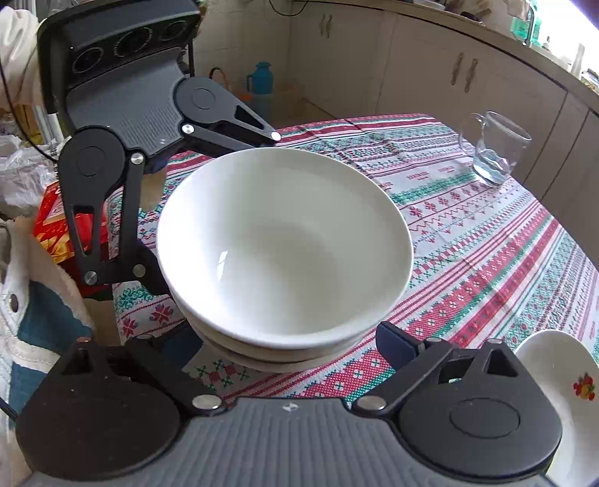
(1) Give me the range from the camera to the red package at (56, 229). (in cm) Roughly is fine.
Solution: 39
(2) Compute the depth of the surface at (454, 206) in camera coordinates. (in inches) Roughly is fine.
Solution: 11
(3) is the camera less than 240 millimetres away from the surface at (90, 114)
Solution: yes
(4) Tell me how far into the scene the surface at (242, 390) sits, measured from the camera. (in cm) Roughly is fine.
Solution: 15
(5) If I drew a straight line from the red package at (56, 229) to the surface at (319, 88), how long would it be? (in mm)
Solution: 1523
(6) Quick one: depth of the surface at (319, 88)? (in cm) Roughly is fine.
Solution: 142
